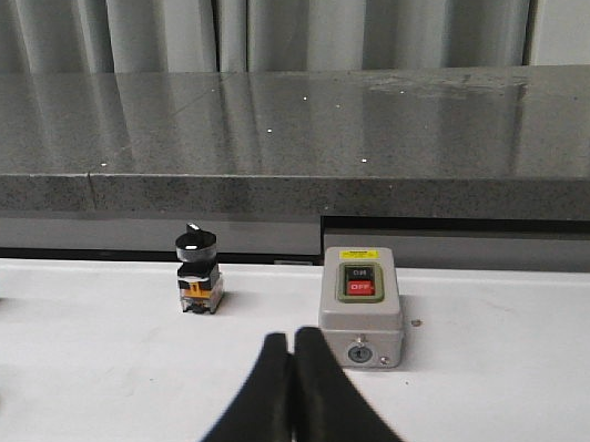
Which sits closer to the camera, the spot at column 444, row 74 or the spot at column 32, row 202, in this frame?
Answer:
spot at column 32, row 202
I'd like the distance from the camera to the spot at column 404, row 257. Give it in metres.
Answer:
0.535
Say the depth of the spot at column 425, row 353. Give it in metres.
Answer:
0.412
Is the spot at column 18, row 54 less than 0.5 meters from the camera?
Answer:
No
Please compute the straight-line distance between the spot at column 444, row 74 and the spot at column 32, row 202. Give it in metres.
Answer:
0.727
